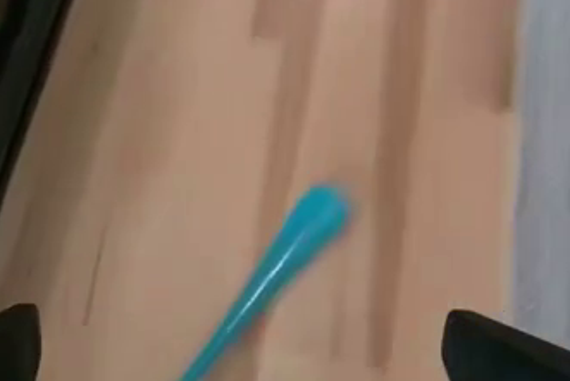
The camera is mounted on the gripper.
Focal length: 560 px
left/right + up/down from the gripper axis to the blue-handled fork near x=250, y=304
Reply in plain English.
The gripper should go 0.6 centimetres right and 3.4 centimetres down.
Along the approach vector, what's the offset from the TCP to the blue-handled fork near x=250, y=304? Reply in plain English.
8.4 centimetres.
